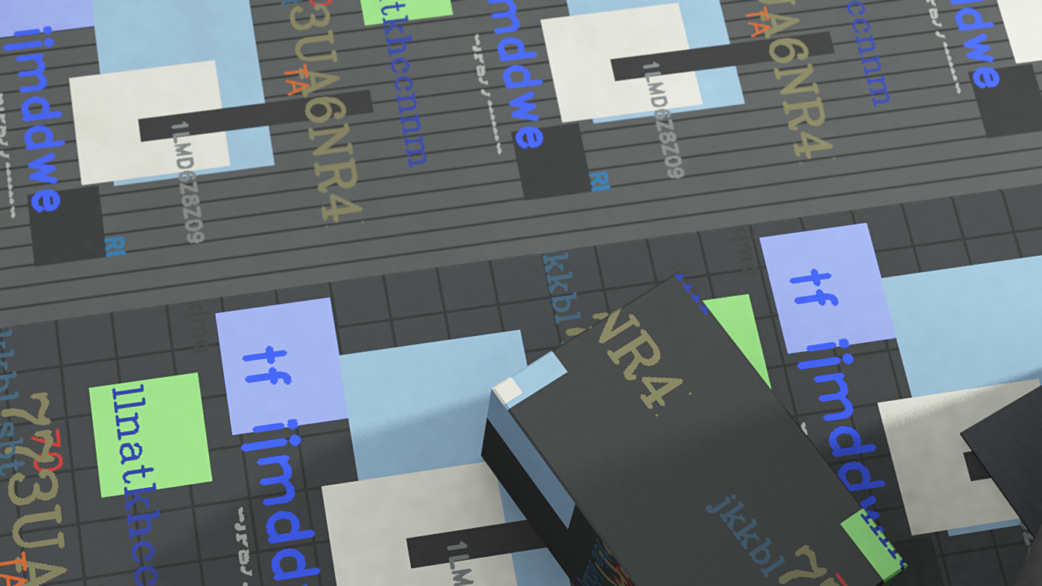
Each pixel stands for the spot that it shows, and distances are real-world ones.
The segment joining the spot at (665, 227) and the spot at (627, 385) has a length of 85 cm.
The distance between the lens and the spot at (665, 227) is 158 cm.
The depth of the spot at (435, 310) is 82 cm.
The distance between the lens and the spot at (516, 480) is 77 cm.
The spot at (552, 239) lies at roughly 157 cm from the camera.
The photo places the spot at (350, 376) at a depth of 81 cm.
